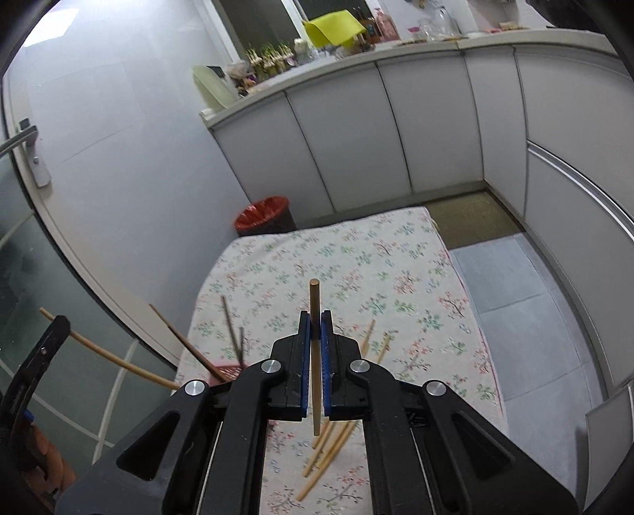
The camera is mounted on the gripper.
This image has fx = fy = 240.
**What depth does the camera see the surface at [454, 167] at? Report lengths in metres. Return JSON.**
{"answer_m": 0.982}

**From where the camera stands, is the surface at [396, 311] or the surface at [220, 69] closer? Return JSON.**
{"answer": "surface at [396, 311]"}

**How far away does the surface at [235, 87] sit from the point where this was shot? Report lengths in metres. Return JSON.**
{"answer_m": 1.226}

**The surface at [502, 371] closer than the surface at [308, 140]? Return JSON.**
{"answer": true}

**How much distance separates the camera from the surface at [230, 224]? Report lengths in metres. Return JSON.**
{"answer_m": 1.047}

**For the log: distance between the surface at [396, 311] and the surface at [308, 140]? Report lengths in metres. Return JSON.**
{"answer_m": 0.870}

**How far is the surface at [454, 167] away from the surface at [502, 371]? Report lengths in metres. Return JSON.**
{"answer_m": 0.920}

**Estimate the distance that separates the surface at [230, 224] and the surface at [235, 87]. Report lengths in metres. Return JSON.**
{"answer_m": 0.973}

